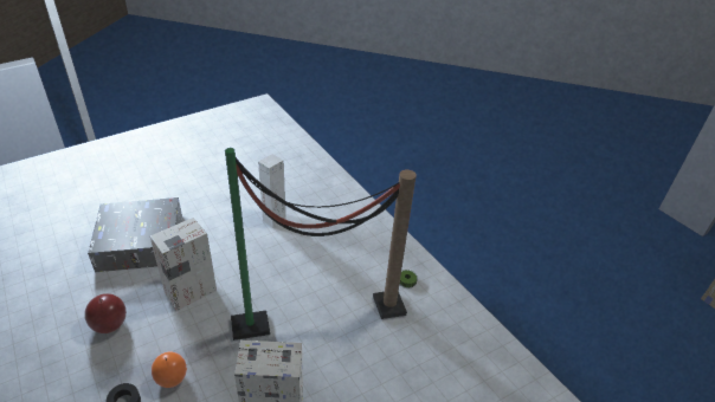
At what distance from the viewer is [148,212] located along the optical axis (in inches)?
49.90

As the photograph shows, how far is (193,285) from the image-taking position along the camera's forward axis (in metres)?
1.118

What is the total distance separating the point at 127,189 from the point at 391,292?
0.779 meters

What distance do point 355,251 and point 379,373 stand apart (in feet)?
1.074

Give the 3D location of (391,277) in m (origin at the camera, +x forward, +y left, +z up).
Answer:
(1.099, -0.063, -0.152)

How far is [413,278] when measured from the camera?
4.008 ft

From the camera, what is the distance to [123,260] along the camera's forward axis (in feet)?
3.891

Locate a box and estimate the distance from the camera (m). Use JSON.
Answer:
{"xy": [270, 388], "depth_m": 0.836}

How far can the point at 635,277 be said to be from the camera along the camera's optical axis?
2602mm

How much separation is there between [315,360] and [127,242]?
500mm

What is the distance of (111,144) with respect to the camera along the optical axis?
5.194 feet

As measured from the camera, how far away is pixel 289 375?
0.818 m

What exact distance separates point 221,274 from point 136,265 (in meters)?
0.198

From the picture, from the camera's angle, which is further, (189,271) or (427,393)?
(189,271)

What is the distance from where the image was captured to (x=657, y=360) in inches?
89.06

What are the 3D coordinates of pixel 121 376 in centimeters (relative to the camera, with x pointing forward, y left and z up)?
(99.6, 44.9, -33.5)
